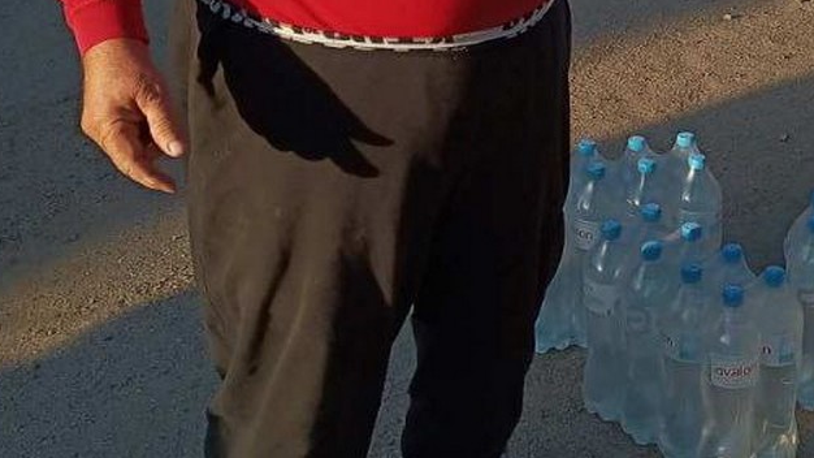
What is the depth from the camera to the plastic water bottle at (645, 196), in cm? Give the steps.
Edges: (647, 152), (638, 242)
True size across the view ≈ 21.3 cm
Size in pixels = √((647 − 638)² + (242 − 152)²) = 90 px
Focal length ≈ 1450 px
Depth = focal length × true size / size in pixels = 1450 × 21.3 / 90 = 343.2 cm
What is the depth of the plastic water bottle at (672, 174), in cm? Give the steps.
Edges: (689, 131), (668, 228)
True size across the view ≈ 24.0 cm
Size in pixels = √((689 − 668)² + (228 − 131)²) = 99 px
Depth = focal length × true size / size in pixels = 1450 × 24.0 / 99 = 351.5 cm
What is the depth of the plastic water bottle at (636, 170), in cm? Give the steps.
Edges: (637, 135), (635, 212)
True size across the view ≈ 18.1 cm
Size in pixels = √((637 − 635)² + (212 − 135)²) = 77 px
Depth = focal length × true size / size in pixels = 1450 × 18.1 / 77 = 340.8 cm
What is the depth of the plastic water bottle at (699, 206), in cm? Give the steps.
Edges: (705, 155), (705, 246)
True size across the view ≈ 21.7 cm
Size in pixels = 246 − 155 = 91 px
Depth = focal length × true size / size in pixels = 1450 × 21.7 / 91 = 345.8 cm
